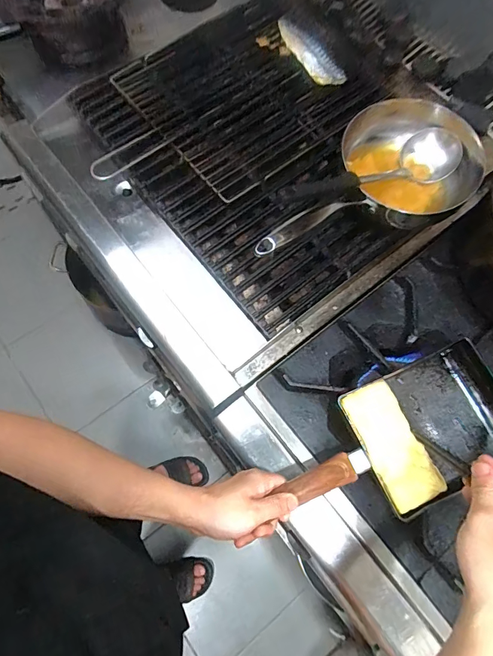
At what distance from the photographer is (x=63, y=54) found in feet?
3.030

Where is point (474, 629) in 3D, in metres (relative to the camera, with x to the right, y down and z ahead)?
(0.159, 0.211, 0.277)

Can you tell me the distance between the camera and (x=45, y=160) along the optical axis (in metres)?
0.678

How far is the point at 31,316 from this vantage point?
1.519 metres

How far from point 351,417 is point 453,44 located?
2.383ft

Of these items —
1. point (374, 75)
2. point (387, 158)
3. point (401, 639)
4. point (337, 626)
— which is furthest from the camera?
point (337, 626)

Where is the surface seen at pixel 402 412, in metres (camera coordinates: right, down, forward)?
(0.190, 0.103, 0.484)

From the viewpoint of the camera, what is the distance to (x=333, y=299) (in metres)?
0.626

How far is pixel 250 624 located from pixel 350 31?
4.875 feet

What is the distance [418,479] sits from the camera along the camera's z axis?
45.7cm

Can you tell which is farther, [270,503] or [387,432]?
[387,432]

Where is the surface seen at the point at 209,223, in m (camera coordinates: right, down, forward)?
(-0.059, -0.166, 0.627)

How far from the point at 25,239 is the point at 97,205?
1.087 meters

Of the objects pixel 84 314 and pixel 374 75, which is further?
pixel 84 314

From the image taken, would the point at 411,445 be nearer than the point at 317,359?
Yes

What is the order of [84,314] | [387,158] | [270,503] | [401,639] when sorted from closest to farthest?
[270,503]
[401,639]
[387,158]
[84,314]

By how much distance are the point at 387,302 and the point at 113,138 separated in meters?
0.520

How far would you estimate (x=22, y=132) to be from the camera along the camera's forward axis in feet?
2.321

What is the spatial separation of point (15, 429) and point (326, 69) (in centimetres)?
72.5

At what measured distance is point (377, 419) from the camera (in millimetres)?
482

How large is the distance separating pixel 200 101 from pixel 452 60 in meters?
0.473

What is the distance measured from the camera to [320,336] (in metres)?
0.574

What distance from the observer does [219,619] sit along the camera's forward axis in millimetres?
1143
